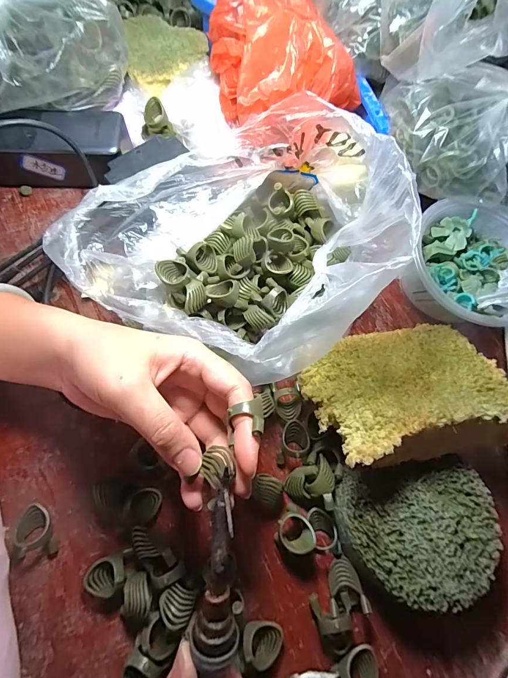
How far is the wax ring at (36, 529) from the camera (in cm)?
23.3
